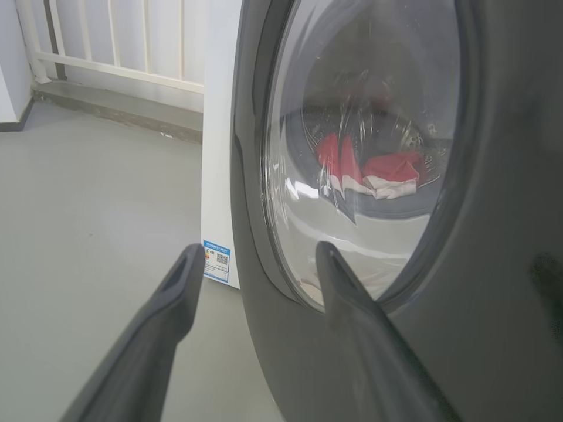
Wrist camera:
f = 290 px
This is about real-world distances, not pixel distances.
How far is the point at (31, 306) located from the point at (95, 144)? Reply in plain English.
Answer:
Straight line: 35 inches.
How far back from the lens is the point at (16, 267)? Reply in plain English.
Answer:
Depth: 26 inches.
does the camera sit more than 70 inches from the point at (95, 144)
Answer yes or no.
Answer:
no
